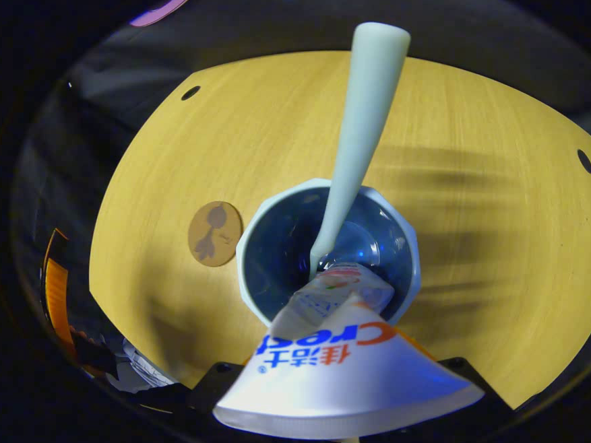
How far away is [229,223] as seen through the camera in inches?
9.97

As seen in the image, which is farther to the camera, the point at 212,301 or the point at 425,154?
the point at 212,301

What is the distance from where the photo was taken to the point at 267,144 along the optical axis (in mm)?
270

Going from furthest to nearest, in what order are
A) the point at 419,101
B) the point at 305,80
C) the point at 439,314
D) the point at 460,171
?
the point at 305,80, the point at 419,101, the point at 460,171, the point at 439,314

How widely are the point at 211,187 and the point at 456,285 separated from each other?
1.056ft

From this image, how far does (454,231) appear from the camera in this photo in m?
0.173

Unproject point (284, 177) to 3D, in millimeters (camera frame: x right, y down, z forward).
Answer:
(-14, -58, 247)

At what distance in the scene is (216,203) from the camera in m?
0.267

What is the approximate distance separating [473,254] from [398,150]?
15.6cm

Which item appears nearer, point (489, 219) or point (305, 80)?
point (489, 219)

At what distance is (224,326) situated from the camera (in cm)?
22.4

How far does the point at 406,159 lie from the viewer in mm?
208

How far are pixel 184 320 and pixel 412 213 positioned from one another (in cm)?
32.8

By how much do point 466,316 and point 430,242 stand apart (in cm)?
10.1

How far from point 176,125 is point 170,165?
0.124 meters

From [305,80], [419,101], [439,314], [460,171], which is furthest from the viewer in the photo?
[305,80]

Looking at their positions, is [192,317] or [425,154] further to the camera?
[192,317]

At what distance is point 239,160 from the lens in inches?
10.87

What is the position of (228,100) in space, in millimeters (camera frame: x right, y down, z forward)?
(-138, -251, 333)

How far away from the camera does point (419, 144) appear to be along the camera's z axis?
0.680ft

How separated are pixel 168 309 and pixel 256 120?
345 mm

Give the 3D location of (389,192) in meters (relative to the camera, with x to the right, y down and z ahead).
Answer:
(0.096, -0.035, 0.205)

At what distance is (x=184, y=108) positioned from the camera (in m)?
0.378
